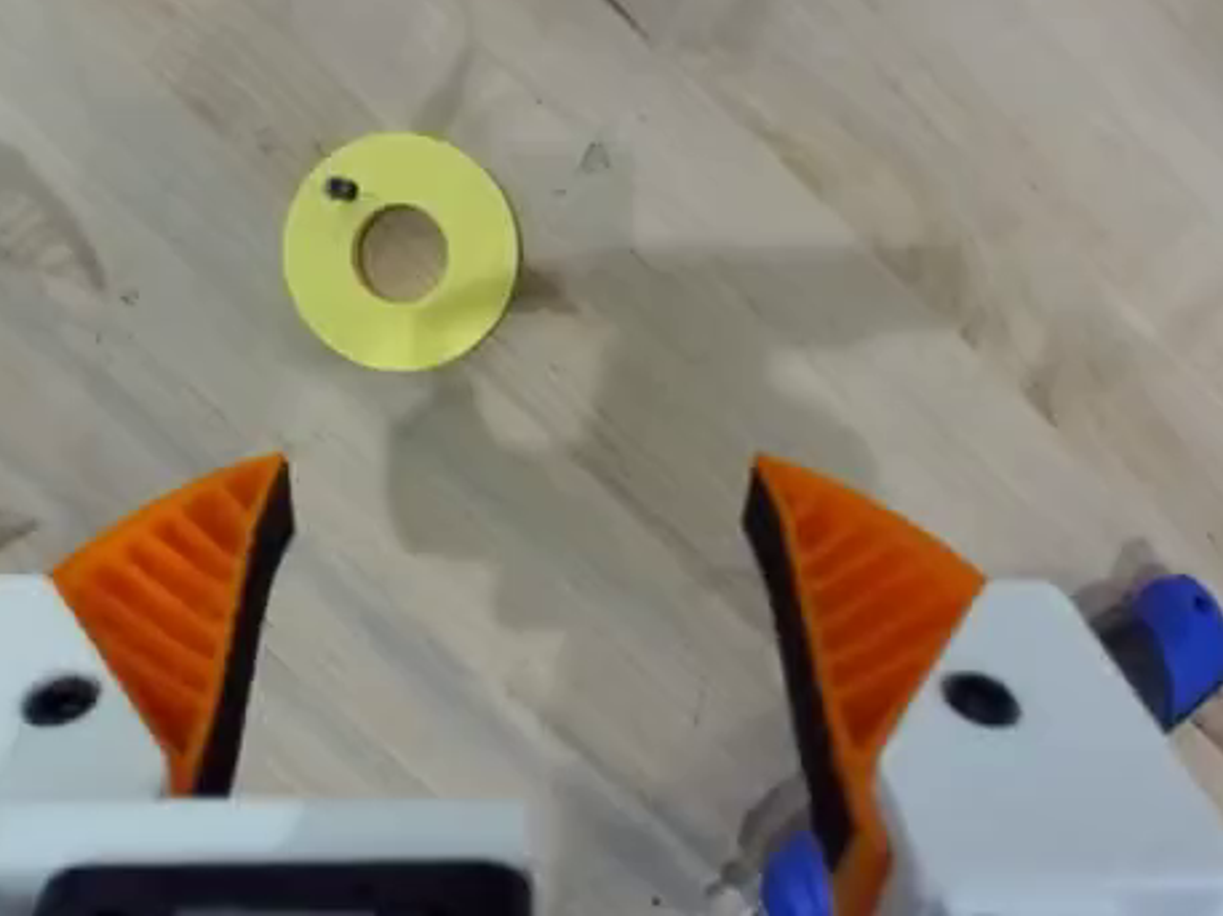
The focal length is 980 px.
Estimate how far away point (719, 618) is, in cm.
40.0
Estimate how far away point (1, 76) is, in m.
0.375
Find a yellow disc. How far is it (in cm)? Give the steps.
Position in the image: (407, 169)
Opposite edges: (317, 168), (483, 335)
Span in pixels = √((483 - 317)² + (335 - 168)²) = 235 px
Real span ≈ 8.7 cm
Distance from the camera = focal length · real span / span in pixels = 980 · 8.7 / 235 = 36.3 cm
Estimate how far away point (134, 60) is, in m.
0.372
